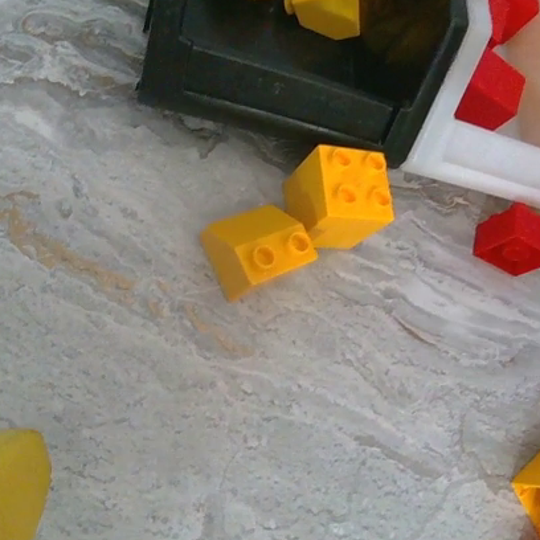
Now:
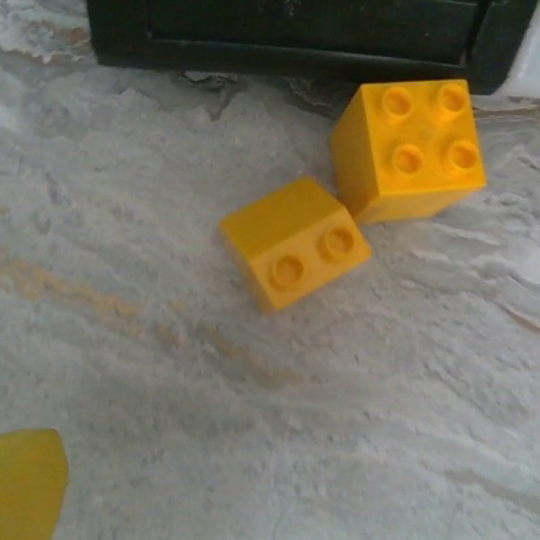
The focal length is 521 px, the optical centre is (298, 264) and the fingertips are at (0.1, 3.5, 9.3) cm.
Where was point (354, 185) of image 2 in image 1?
[303, 214]
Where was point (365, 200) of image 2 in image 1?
[314, 221]
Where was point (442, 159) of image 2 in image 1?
[368, 198]
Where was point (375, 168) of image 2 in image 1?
[325, 197]
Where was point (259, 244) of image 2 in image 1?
[242, 237]
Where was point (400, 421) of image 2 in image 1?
[323, 394]
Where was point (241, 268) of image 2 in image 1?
[216, 263]
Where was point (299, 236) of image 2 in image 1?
[272, 235]
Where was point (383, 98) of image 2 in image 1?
[333, 154]
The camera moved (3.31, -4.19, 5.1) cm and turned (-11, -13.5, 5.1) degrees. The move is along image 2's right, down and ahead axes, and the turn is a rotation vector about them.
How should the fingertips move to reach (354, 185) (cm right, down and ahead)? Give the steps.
In image 1: (303, 214)
Lens distortion: small
Corrected for the turn = (303, 214) rotated by (11, 13.5, -5.1) degrees = (422, 100)
Parallax in y = 100 - 185 = -85 px
Pixels from centre = 100 - 264 = -164 px
Depth = (focal length * move down - pixels from centre * move ahead) / parallax = (521 * (-4.19) - (-164) * 5.1) / (-85) = (-2182.99 - (-836.4)) / (-85) = -1346.59 / (-85) = 15.8 cm
Right of the camera = (x - centre x) * depth / focal length = (354 - 298) * 15.8 / 521 = 1.7 cm
Down from the camera = (y - centre y) * depth / focal length = (185 - 264) * 15.8 / 521 = -2.4 cm
Offset = (right, down, depth) - fingertips = (1.7, -2.4, 15.8) - (0.1, 3.5, 9.3) = (1.6, -5.9, 6.5) cm
Between the fingers? no
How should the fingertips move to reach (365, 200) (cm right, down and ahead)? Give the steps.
In image 1: (314, 221)
Lens distortion: small
Corrected for the turn = (314, 221) rotated by (11, 13.5, -5.1) degrees = (434, 106)
Parallax in y = 106 - 200 = -94 px
Pixels from centre = 106 - 264 = -158 px
Depth = (focal length * move down - pixels from centre * move ahead) / parallax = (521 * (-4.19) - (-158) * 5.1) / (-94) = (-2182.99 - (-805.8)) / (-94) = -1377.19 / (-94) = 14.7 cm
Right of the camera = (x - centre x) * depth / focal length = (365 - 298) * 14.7 / 521 = 1.9 cm
Down from the camera = (y - centre y) * depth / focal length = (200 - 264) * 14.7 / 521 = -1.8 cm
Offset = (right, down, depth) - fingertips = (1.9, -1.8, 14.7) - (0.1, 3.5, 9.3) = (1.8, -5.3, 5.4) cm
Between the fingers? no
